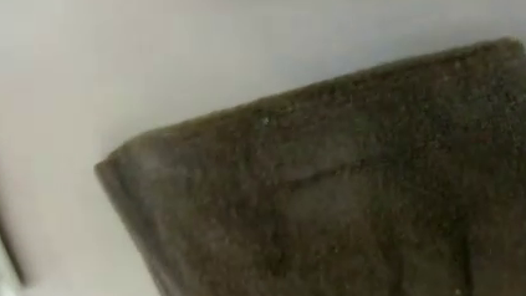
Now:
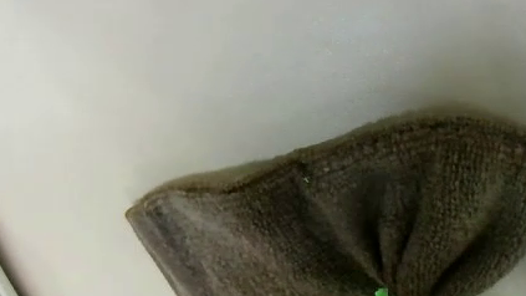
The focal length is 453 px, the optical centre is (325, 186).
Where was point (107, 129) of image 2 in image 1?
[116, 52]
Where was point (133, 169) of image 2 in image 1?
[135, 92]
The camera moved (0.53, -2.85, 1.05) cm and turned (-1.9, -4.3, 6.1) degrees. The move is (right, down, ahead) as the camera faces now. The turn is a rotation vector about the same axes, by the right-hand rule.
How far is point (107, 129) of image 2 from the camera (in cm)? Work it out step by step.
Match in image 1: (116, 52)
Lens distortion: too large to triangulate
Depth by eye ≈ 15.4 cm
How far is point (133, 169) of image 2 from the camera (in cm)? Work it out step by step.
Match in image 1: (135, 92)
Lens distortion: too large to triangulate
Depth by eye ≈ 15.9 cm
